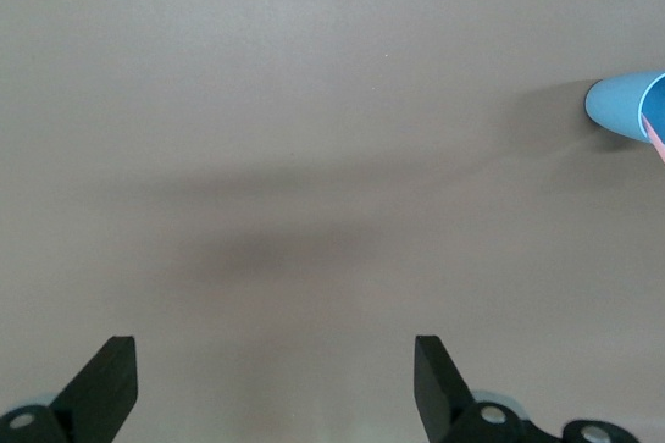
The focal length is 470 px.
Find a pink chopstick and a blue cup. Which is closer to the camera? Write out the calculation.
Pink chopstick: pixel (661, 150), depth ≈ 42.8 cm
Blue cup: pixel (618, 100), depth ≈ 49.1 cm
Compare the depths: 42.8 < 49.1
Closer: pink chopstick
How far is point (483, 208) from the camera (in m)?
0.574
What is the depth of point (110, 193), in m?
0.540
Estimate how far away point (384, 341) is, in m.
0.610
